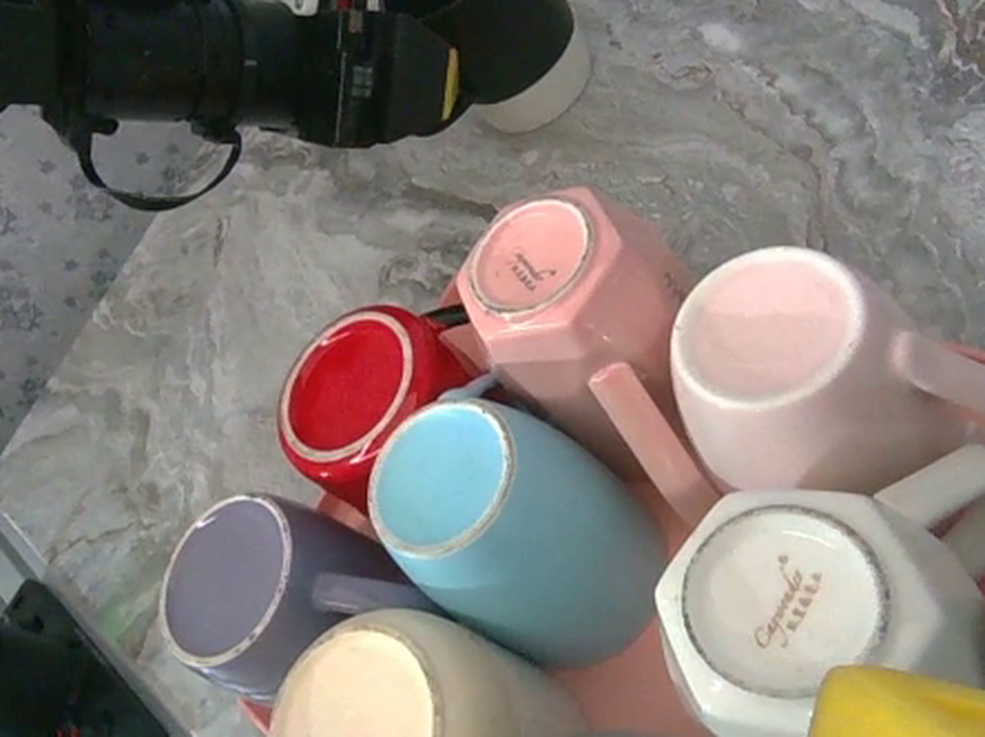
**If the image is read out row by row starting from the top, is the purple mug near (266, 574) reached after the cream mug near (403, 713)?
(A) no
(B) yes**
(A)

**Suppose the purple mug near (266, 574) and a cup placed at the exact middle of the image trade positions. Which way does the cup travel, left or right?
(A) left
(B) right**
(A)

